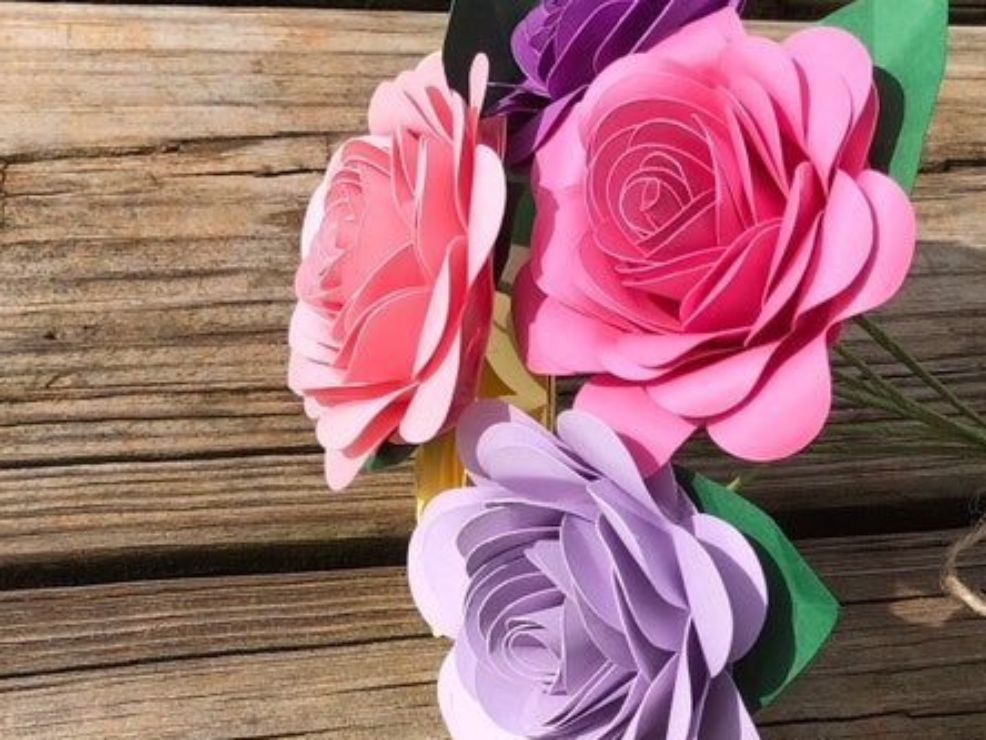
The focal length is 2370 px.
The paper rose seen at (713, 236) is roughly 86 millimeters across.
